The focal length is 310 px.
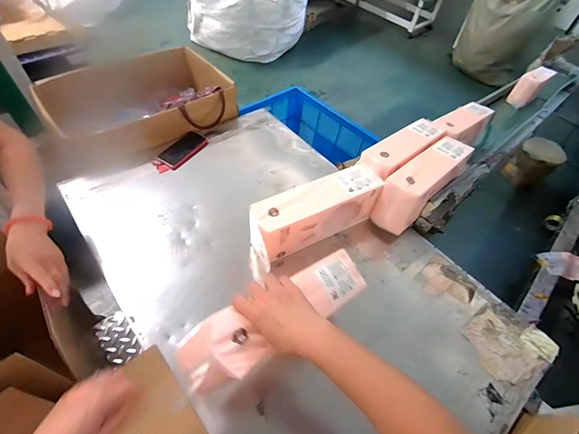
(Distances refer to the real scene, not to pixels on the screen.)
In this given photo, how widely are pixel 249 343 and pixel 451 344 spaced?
0.486m

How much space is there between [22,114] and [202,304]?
142.7cm

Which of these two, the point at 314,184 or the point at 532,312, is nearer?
the point at 314,184

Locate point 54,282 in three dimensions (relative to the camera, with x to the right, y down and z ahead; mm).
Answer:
(-396, 110, 521)

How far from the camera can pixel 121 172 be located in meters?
0.881

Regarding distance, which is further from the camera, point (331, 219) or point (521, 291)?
point (521, 291)

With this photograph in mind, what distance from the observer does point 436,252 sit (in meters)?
0.808

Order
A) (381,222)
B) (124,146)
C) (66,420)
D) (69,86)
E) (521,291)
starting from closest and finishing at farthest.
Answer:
(66,420), (381,222), (124,146), (69,86), (521,291)

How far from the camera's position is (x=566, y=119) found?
198.7 centimetres

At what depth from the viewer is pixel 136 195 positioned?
0.849 m

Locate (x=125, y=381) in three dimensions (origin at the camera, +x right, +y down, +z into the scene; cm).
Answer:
(-22.4, 22.4, 42.3)

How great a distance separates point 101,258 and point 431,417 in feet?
2.373

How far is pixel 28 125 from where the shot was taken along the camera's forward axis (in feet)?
4.801

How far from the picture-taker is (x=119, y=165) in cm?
88.9

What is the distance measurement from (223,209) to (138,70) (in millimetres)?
694

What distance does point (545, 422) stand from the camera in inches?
21.67

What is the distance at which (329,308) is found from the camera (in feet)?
1.777

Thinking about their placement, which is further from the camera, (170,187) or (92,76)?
(92,76)

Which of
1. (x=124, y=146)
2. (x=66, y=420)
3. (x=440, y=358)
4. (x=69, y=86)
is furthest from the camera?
(x=69, y=86)

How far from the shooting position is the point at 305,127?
184.6 cm

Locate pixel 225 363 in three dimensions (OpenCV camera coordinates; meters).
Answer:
(-0.084, 0.193, 0.409)

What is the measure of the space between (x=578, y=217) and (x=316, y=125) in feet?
5.231

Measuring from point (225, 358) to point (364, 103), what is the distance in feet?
7.844
